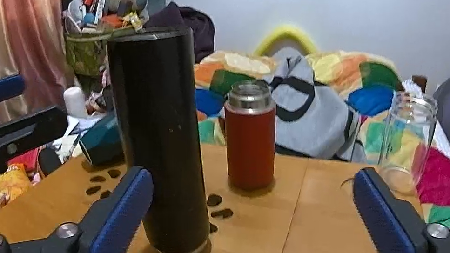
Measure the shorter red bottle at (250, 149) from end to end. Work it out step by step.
True size ≈ 13.7 cm
Endpoints: (250, 81), (250, 189)
Size in pixels = 189 - 81 = 108 px
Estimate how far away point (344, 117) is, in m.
0.58
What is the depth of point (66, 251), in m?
0.06
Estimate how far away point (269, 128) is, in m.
0.33
